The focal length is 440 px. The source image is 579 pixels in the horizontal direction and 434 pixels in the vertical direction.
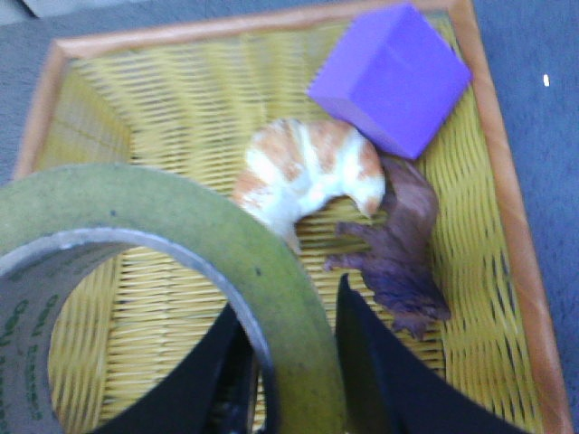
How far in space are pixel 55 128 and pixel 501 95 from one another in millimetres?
322

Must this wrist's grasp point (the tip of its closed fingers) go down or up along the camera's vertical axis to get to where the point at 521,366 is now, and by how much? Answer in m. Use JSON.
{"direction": "down", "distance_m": 0.043}

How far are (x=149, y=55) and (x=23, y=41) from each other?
21.3cm

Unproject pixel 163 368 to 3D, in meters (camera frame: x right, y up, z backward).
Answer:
(-0.079, -0.104, -0.287)

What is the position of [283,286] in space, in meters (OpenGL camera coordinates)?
(-0.001, -0.016, -0.090)

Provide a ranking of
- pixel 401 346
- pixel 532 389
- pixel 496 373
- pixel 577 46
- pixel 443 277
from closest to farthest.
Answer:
1. pixel 401 346
2. pixel 532 389
3. pixel 496 373
4. pixel 443 277
5. pixel 577 46

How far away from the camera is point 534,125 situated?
0.33m

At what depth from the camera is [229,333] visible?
0.09m

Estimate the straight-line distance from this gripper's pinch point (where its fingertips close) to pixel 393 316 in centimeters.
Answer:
16.9

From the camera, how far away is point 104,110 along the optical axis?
1.071ft

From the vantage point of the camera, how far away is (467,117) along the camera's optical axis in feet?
0.88

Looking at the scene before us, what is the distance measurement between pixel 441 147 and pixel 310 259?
0.11 meters

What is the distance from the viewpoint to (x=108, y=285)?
1.002ft

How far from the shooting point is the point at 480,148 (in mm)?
254

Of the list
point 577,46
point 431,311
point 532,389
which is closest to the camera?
point 532,389

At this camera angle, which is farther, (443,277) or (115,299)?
(115,299)

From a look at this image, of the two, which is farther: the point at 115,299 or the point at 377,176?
the point at 115,299

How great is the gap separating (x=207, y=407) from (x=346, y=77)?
0.712 feet

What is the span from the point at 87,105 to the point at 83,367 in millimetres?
176

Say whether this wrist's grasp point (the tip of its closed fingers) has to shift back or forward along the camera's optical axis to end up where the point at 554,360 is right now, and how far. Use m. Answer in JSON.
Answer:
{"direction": "forward", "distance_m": 0.086}

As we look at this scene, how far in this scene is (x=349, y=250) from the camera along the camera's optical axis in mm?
293

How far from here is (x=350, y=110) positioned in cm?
25.8

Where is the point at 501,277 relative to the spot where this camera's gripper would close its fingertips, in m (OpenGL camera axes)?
(0.106, -0.004, -0.112)

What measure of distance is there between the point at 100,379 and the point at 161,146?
0.555ft

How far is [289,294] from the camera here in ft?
0.29

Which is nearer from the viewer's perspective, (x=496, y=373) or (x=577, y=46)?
(x=496, y=373)

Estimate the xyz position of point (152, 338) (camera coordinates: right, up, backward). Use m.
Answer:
(-0.088, -0.087, -0.295)
